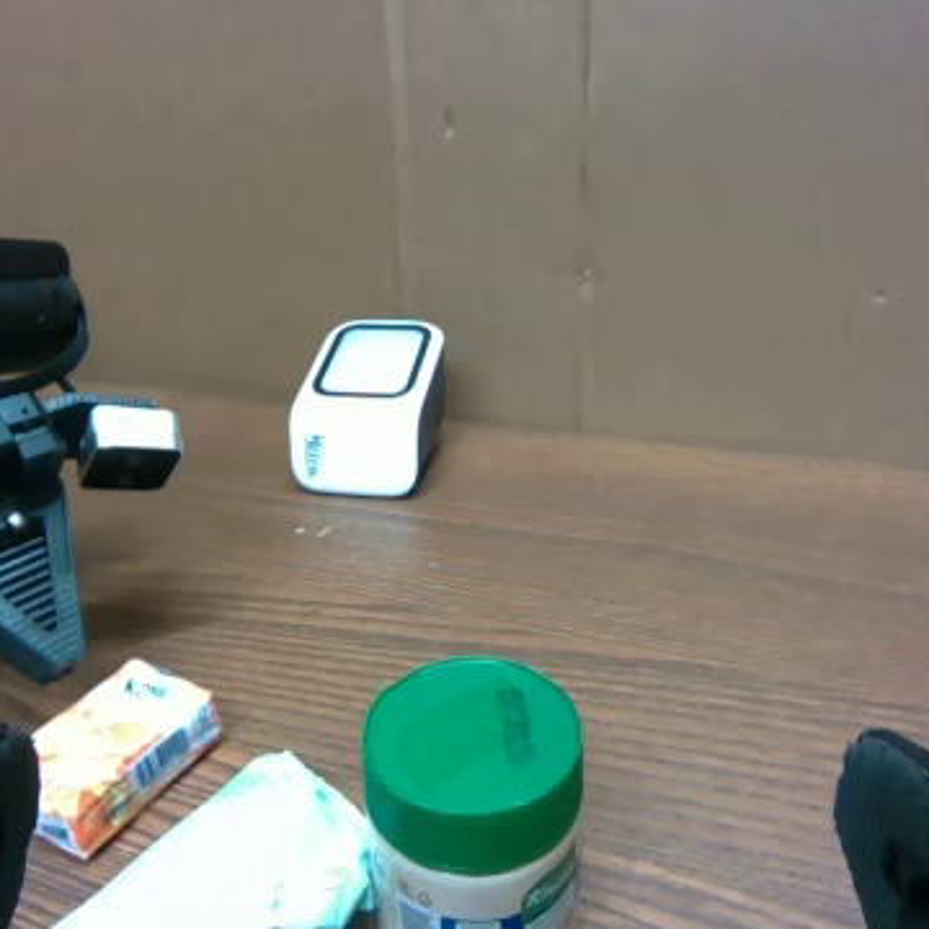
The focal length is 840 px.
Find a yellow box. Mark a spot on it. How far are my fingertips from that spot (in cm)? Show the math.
Where the fingertips would meet: pixel (439, 768), depth ≈ 9.5 cm
Yellow box: pixel (135, 731), depth ≈ 33.4 cm
Forward = object depth - fingertip depth = 33.4 - 9.5 = 23.9 cm
Right of the fingertips ≈ -12.2 cm
Down from the fingertips ≈ 7.3 cm
Distance = √(forward² + right² + down²) = √(23.9² + (-12.2)² + 7.3²) = 27.8 cm
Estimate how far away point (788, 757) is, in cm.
34.0
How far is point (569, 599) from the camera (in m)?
0.449
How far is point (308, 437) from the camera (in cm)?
56.2
